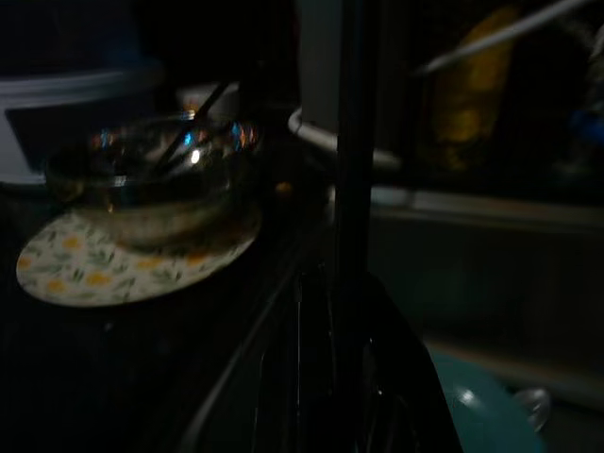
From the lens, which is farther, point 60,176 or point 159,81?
point 159,81

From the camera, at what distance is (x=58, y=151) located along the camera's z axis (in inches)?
11.92

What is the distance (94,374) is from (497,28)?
43.8cm

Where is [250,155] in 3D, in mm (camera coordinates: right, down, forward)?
(-37, -49, 275)

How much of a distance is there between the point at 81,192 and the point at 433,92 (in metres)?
0.35

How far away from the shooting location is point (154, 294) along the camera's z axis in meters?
0.24

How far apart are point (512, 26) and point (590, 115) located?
12.0cm

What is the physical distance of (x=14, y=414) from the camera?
0.18 m

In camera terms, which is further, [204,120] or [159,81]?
[159,81]

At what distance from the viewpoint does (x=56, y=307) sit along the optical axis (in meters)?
0.25

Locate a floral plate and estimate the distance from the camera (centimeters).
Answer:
[132,254], 28.7 centimeters

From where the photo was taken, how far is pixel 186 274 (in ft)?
0.85

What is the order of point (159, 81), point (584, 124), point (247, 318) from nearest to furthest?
1. point (247, 318)
2. point (584, 124)
3. point (159, 81)

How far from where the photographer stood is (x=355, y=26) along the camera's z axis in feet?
0.22

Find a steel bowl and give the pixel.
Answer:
[150, 179]

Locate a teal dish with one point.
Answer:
(490, 414)

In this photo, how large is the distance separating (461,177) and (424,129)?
0.244ft

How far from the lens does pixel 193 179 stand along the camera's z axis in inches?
9.93

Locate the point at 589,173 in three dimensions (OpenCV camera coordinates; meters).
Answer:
(0.280, -0.048, 0.367)

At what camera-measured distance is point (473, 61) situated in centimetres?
37.1
